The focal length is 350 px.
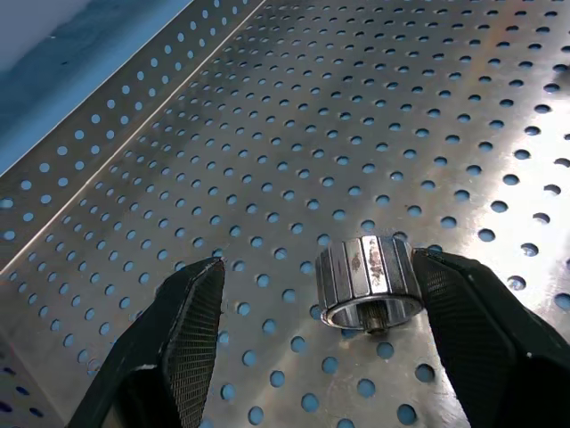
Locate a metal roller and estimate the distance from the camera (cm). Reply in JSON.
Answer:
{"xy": [368, 283], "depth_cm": 11.7}

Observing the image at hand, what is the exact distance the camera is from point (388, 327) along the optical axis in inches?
5.80

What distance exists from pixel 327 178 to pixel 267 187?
0.039 meters

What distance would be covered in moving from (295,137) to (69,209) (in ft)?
0.610

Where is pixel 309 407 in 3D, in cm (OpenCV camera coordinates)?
(1.0, 8.1, 14.9)

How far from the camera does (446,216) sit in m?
0.176

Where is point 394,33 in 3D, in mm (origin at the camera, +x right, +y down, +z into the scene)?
(82, -140, 265)

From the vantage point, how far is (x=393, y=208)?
0.188 meters

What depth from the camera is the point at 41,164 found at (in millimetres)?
251

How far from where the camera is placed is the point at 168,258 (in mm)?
221

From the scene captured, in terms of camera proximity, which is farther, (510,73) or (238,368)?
(510,73)

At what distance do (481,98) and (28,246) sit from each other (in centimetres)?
32.9

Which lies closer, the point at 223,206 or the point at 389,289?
the point at 389,289

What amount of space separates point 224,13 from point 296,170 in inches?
7.71

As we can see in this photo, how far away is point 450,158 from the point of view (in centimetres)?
19.3

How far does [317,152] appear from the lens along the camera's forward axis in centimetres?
22.9

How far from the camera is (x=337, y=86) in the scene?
0.830 feet

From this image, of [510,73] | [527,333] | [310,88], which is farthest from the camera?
[310,88]
